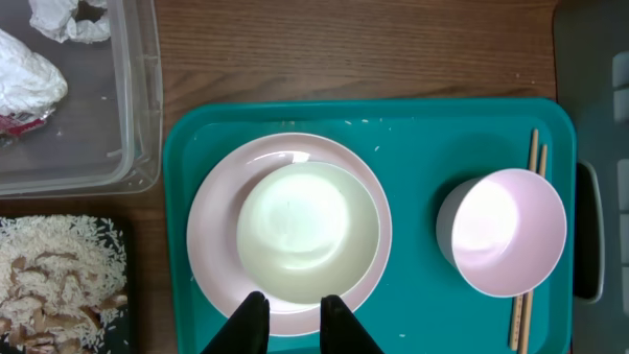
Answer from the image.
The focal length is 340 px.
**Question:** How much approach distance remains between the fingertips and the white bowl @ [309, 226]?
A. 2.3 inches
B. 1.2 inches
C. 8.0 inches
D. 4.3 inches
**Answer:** C.

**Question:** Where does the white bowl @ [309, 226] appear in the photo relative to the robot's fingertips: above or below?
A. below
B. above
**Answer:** B.

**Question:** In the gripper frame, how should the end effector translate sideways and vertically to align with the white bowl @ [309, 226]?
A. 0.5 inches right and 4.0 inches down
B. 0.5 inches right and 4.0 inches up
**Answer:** A.

